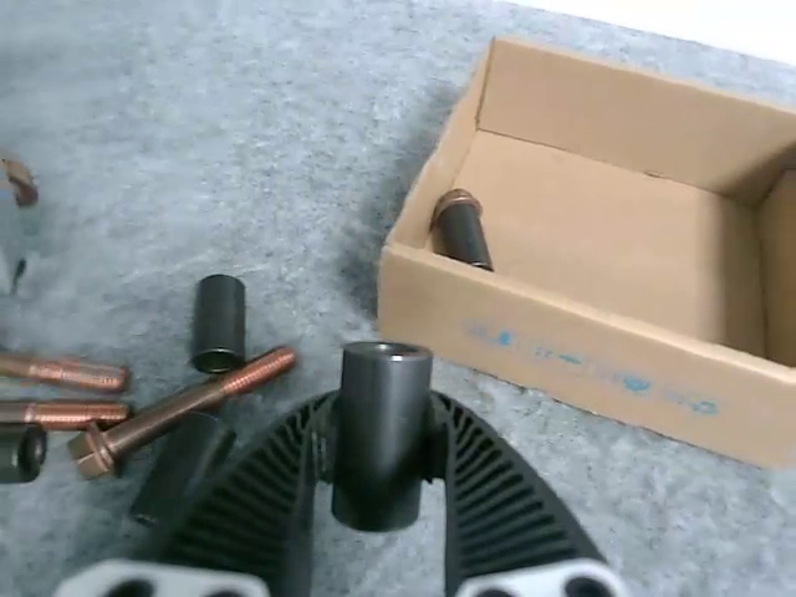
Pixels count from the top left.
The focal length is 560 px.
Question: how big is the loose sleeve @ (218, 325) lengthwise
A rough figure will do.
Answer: Looks like 4 centimetres.

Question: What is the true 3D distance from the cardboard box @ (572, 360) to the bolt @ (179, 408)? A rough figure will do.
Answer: It comes to 13 centimetres.

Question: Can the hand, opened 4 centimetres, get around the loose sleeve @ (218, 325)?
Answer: yes

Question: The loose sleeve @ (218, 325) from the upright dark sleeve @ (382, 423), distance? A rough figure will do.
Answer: Roughly 10 centimetres in a straight line.

